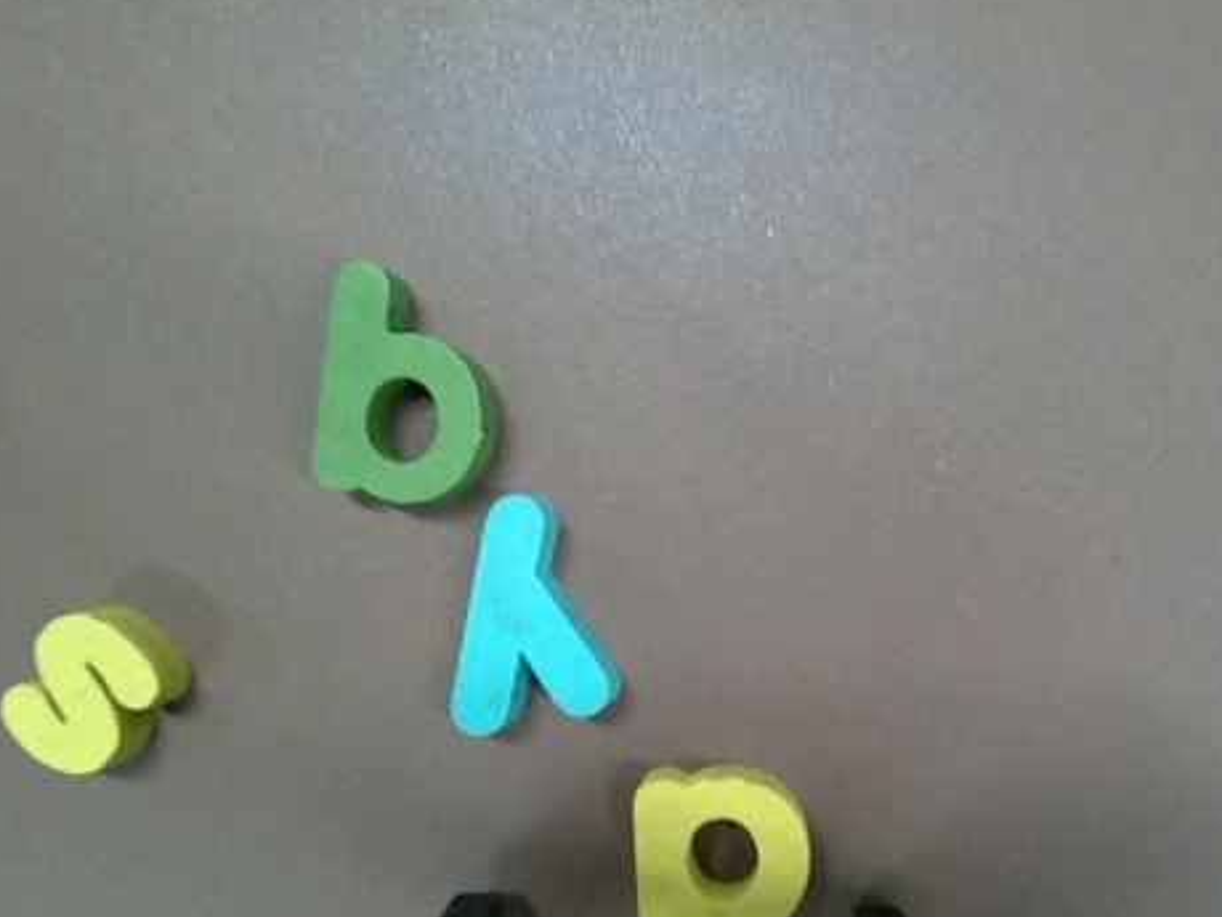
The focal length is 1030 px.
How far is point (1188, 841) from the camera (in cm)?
14.8
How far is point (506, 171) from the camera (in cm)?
14.8
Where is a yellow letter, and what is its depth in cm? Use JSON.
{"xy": [681, 902], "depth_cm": 14.8}
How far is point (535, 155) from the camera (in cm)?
14.8
